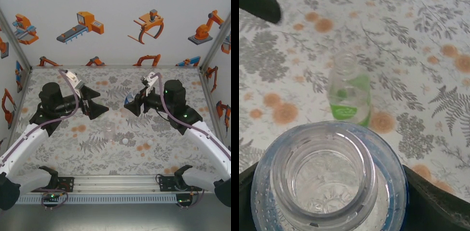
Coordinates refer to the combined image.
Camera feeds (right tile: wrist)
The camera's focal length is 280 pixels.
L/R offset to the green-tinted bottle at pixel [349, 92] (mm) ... right: 20
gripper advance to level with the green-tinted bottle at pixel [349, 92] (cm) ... 20
